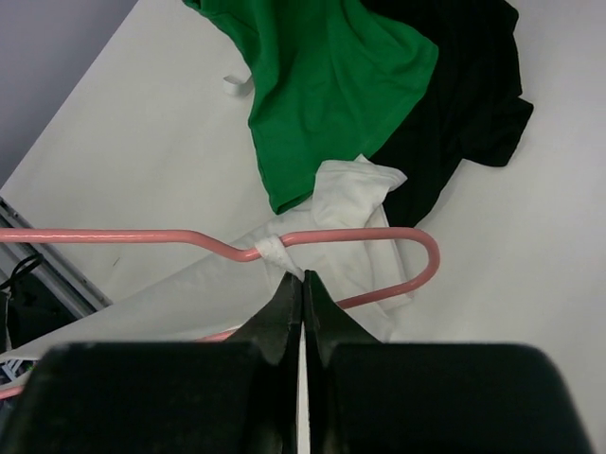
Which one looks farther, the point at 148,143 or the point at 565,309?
the point at 148,143

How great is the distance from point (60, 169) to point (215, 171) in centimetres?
27.5

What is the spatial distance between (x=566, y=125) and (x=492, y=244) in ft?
0.480

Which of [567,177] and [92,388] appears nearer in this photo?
[92,388]

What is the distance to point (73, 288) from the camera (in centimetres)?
50.3

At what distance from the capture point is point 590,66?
0.383m

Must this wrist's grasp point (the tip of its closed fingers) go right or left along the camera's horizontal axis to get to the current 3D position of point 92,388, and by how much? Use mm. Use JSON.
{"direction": "left", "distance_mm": 17}

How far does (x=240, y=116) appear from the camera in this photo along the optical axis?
1.614ft

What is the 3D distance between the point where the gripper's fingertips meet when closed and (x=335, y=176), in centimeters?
26.8

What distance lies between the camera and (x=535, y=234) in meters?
0.356

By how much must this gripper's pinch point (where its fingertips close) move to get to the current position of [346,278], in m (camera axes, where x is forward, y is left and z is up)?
(0.244, -0.043, -0.031)

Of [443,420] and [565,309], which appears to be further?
[565,309]

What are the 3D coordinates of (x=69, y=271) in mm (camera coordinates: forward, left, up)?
(512, 331, -57)

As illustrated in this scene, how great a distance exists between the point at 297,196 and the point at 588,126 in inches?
12.01

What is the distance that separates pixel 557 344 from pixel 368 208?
210 millimetres

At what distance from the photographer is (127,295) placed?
0.469 metres

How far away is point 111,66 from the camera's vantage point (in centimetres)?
59.3

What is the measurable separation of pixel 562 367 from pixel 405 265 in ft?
0.527

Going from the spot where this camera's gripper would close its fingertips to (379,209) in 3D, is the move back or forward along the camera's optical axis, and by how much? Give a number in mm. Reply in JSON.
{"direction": "forward", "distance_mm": 240}

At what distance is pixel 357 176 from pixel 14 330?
425mm

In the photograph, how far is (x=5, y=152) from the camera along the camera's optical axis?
2.010 feet

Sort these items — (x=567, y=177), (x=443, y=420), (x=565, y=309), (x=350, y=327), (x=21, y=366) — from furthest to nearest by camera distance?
1. (x=21, y=366)
2. (x=567, y=177)
3. (x=565, y=309)
4. (x=350, y=327)
5. (x=443, y=420)

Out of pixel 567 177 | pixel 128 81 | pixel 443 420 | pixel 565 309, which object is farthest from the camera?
pixel 128 81

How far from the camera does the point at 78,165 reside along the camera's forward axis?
55.5 cm

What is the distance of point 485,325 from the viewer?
0.348 m

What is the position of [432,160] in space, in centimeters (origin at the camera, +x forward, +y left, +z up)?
(37.6, -12.7, 7.2)

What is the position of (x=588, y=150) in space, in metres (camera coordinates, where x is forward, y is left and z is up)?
(0.362, -0.278, 0.079)
